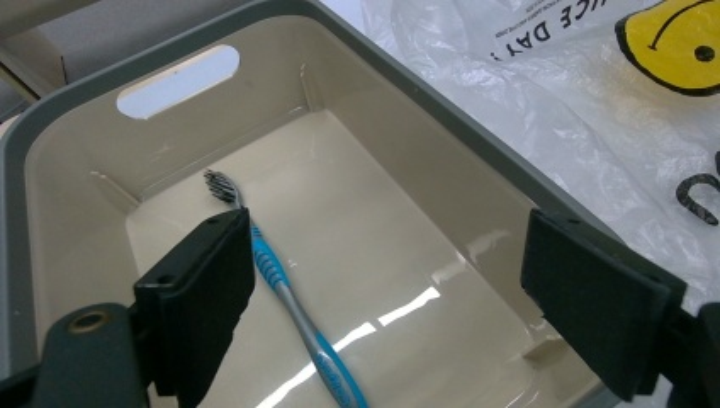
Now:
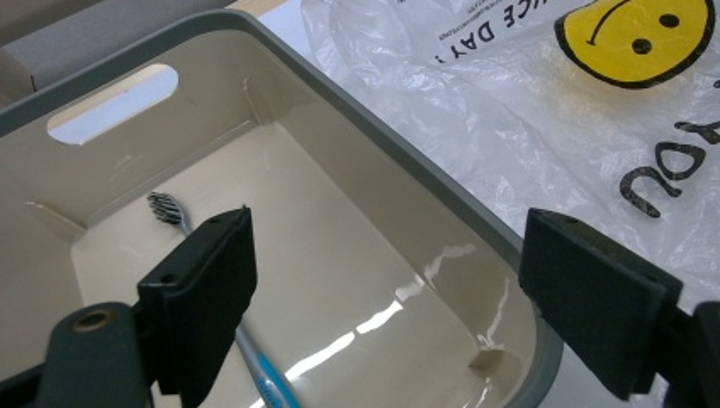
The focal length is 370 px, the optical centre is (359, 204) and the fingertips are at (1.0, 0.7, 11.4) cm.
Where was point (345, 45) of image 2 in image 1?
[404, 37]
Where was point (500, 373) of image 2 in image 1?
[556, 365]
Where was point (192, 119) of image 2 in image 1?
[248, 101]
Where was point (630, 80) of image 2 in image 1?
[691, 87]
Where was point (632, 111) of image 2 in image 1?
[693, 118]
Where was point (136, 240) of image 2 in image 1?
[187, 216]
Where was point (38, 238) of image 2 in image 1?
[99, 207]
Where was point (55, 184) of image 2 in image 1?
[117, 156]
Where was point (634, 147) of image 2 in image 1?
[693, 153]
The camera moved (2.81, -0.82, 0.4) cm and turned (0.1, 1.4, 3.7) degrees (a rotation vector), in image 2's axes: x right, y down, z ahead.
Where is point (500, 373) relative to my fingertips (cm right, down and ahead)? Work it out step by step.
Match in image 1: (556, 365)
Lens distortion: small
With the camera's turn undone = (556, 365) rotated by (-0.1, -1.4, -3.7) degrees = (555, 351)
Disparity in x = 555 - 500 = 55 px
Pixels from centre = 555 - 359 = 196 px
Depth = (focal length × move right - pixels from centre × move ahead) / disparity = (370 × 2.81 - 196 × 0.4) / 55 = (1039.7 - 78.4) / 55 = 961.3 / 55 = 17.5 cm
Right of the camera = (x - centre x) × depth / focal length = (500 - 359) × 17.5 / 370 = 6.7 cm
Down from the camera = (y - centre y) × depth / focal length = (373 - 204) × 17.5 / 370 = 8.0 cm
From the fingertips = (right, down, depth) - fingertips = (6.7, 8.0, 17.5) - (1.0, 0.7, 11.4) = (5.7, 7.3, 6.1) cm
Between the fingers? no
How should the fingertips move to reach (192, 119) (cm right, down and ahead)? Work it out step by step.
Match in image 1: (248, 101)
Lens distortion: small
With the camera's turn undone = (248, 101) rotated by (-0.1, -1.4, -3.7) degrees = (232, 109)
Disparity in x = 232 - 192 = 40 px
Pixels from centre = 232 - 359 = -127 px
Depth = (focal length × move right - pixels from centre × move ahead) / disparity = (370 × 2.81 - (-127) × 0.4) / 40 = (1039.7 - (-50.8)) / 40 = 1090.5 / 40 = 27.3 cm
Right of the camera = (x - centre x) × depth / focal length = (192 - 359) × 27.3 / 370 = -12.3 cm
Down from the camera = (y - centre y) × depth / focal length = (119 - 204) × 27.3 / 370 = -6.3 cm
From the fingertips = (right, down, depth) - fingertips = (-12.3, -6.3, 27.3) - (1.0, 0.7, 11.4) = (-13.3, -7.0, 15.9) cm
Between the fingers? no
